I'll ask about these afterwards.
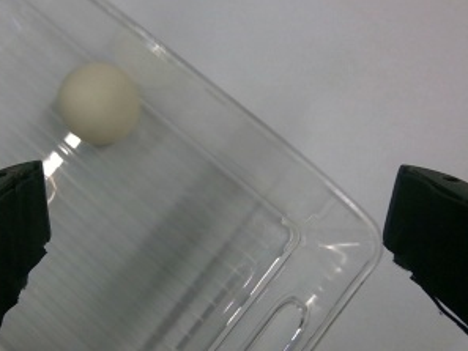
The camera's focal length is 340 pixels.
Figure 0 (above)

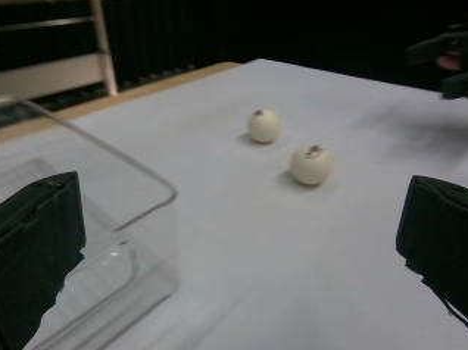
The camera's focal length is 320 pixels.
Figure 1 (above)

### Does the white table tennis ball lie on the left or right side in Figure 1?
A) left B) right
B) right

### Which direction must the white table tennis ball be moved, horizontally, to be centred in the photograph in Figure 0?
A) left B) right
B) right

